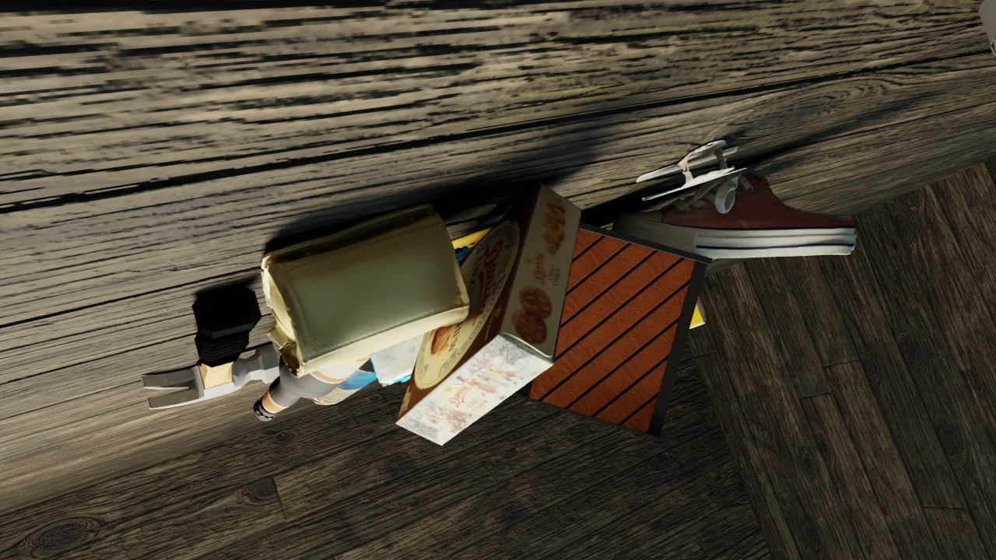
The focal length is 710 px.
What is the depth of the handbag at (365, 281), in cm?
47.4
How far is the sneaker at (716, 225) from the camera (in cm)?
72.6
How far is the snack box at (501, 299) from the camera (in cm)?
50.7
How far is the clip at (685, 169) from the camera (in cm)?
59.9
